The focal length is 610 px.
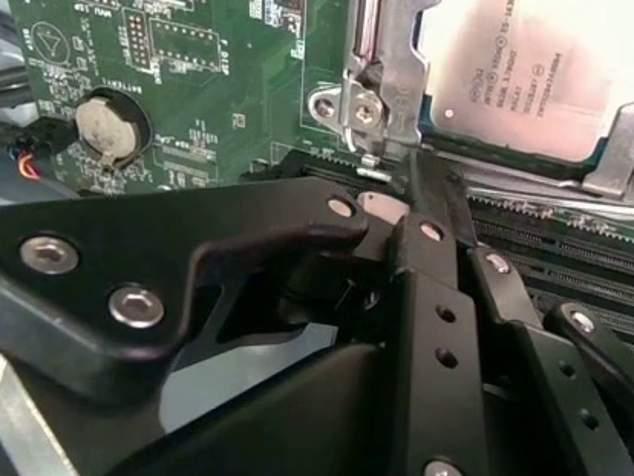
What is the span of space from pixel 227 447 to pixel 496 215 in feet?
0.362

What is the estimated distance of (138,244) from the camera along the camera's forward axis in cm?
8.6

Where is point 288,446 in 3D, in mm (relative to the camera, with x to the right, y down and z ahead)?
(-3, 24, 71)

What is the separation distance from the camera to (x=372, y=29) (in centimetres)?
13.5

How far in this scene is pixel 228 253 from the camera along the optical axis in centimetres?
9.5

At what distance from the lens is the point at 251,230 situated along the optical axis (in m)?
0.099

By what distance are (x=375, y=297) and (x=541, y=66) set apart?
61 mm

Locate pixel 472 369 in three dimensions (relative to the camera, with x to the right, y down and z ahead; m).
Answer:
(0.022, 0.019, 0.084)

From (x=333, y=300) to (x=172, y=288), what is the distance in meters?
0.044

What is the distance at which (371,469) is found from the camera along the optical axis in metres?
0.070

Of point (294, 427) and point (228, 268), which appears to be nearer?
point (294, 427)

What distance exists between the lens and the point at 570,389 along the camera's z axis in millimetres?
89

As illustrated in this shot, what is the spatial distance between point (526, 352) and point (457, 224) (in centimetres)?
4.6

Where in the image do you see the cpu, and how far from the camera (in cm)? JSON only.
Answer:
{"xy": [547, 48], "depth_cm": 12.0}

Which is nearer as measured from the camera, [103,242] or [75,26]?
[103,242]

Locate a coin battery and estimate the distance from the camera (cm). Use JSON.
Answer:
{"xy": [112, 129], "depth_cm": 18.5}

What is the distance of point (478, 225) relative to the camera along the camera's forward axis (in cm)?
16.0

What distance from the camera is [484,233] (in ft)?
0.526

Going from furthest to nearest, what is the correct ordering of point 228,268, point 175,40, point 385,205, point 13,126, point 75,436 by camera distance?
point 13,126, point 175,40, point 385,205, point 228,268, point 75,436
